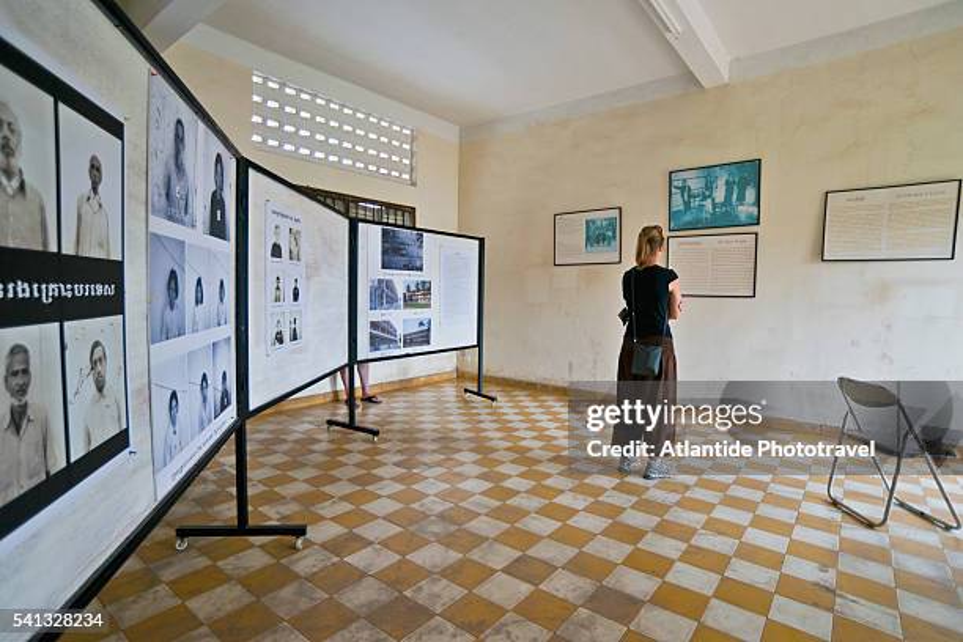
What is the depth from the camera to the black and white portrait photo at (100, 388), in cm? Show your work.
Opposite edges: (89, 319), (94, 449)
Real span across the view ≈ 24.5 cm
Span in pixels = √((94 - 89)² + (449 - 319)²) = 130 px
Focal length ≈ 490 px
Depth = focal length × real span / span in pixels = 490 × 24.5 / 130 = 92.3 cm
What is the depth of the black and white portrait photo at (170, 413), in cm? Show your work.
Opposite edges: (169, 358), (169, 464)
Real span across the view ≈ 28.9 cm
Span in pixels = 464 - 358 = 106 px
Depth = focal length × real span / span in pixels = 490 × 28.9 / 106 = 133.6 cm
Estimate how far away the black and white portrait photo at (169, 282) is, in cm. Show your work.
Opposite edges: (166, 235), (167, 340)
Real span across the view ≈ 27.4 cm
Span in pixels = √((167 - 166)² + (340 - 235)²) = 105 px
Depth = focal length × real span / span in pixels = 490 × 27.4 / 105 = 127.9 cm
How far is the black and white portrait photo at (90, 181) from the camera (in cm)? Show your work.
Opposite edges: (90, 120), (91, 257)
Real span across the view ≈ 25.1 cm
Span in pixels = √((91 - 90)² + (257 - 120)²) = 137 px
Depth = focal length × real span / span in pixels = 490 × 25.1 / 137 = 89.8 cm
